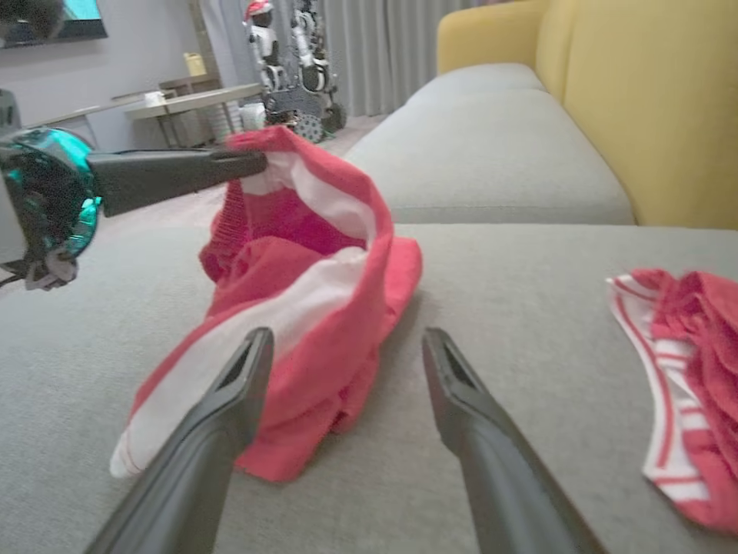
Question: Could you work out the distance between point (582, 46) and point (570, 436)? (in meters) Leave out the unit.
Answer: 1.296

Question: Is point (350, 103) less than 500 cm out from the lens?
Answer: yes

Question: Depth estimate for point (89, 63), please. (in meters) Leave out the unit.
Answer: 2.316

